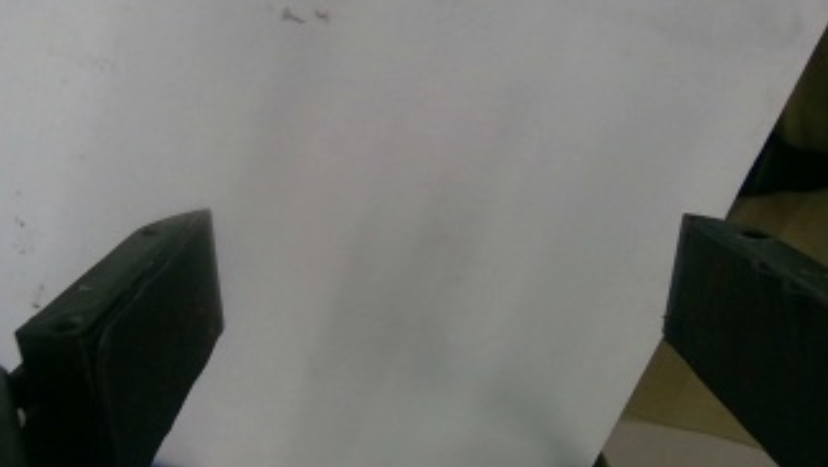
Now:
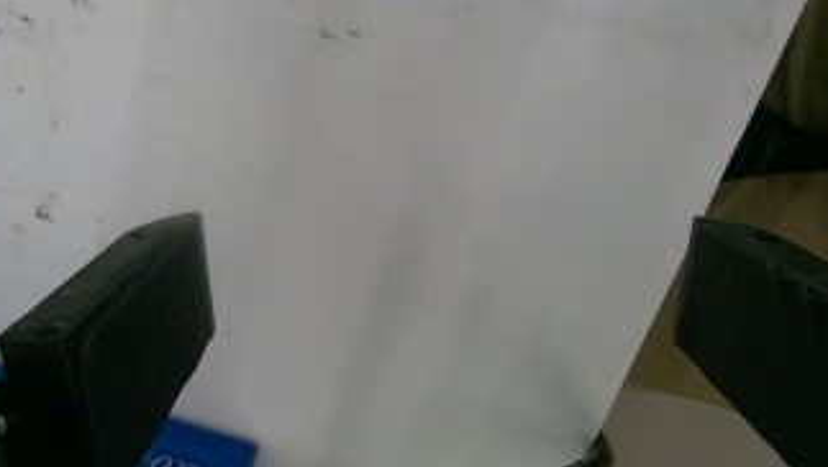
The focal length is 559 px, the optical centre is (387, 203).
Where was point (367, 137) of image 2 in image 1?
[336, 136]
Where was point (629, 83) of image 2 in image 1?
[638, 83]
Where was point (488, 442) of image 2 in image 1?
out of view
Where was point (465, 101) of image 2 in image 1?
[450, 98]
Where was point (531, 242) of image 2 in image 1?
[521, 261]
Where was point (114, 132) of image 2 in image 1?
[38, 122]
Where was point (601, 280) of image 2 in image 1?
[597, 306]
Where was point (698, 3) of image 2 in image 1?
out of view
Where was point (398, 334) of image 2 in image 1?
[367, 362]
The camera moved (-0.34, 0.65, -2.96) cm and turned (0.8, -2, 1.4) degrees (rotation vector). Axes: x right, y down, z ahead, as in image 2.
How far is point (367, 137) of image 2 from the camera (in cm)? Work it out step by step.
In image 1: (336, 136)
Lens distortion: small
With the camera's turn undone = (336, 136) rotated by (-0.8, 2, -1.4) degrees = (354, 145)
Shift in x = 354 - 367 = -13 px
Pixels from centre = 354 - 387 = -33 px
Depth = (focal length · move right - pixels from centre · move ahead) / shift = (559 · (-0.34) - (-33) · (-2.96)) / (-13) = (-190.06 - 97.68) / (-13) = -287.74 / (-13) = 22.1 cm
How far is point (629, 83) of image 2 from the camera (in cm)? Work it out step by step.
In image 1: (638, 83)
Lens distortion: small
With the camera's turn undone = (638, 83) rotated by (-0.8, 2, -1.4) degrees = (658, 83)
Shift in x = 658 - 629 = 29 px
Pixels from centre = 658 - 387 = 271 px
Depth = (focal length · move right - pixels from centre · move ahead) / shift = (559 · (-0.34) - 271 · (-2.96)) / 29 = (-190.06 - (-802.16)) / 29 = 612.1 / 29 = 21.1 cm
